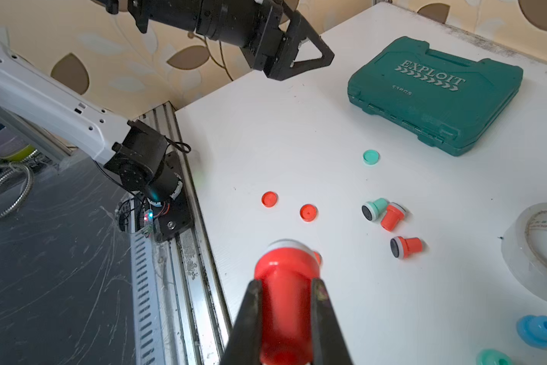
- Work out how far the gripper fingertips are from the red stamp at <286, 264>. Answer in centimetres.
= 1.1
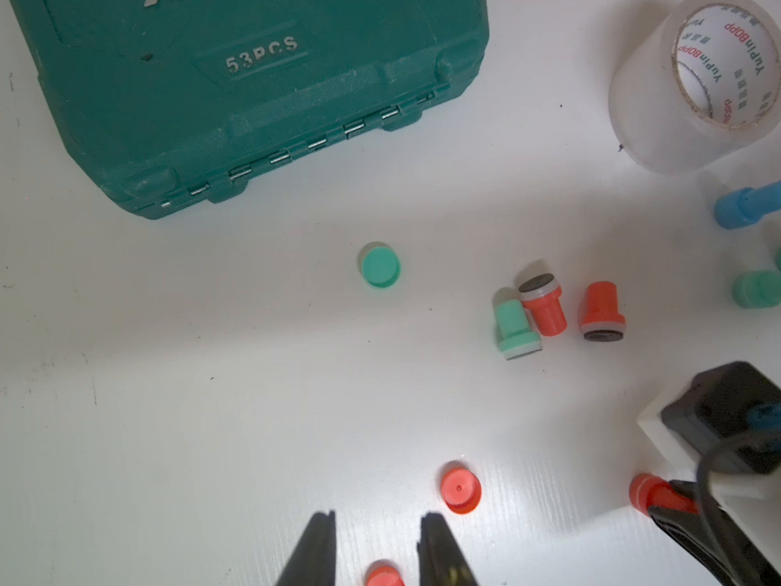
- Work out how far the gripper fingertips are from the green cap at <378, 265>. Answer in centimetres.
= 17.6
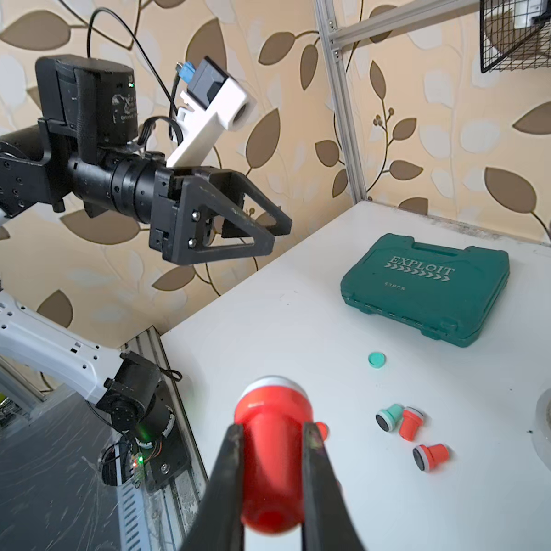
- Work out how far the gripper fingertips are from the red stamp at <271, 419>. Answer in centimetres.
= 0.8
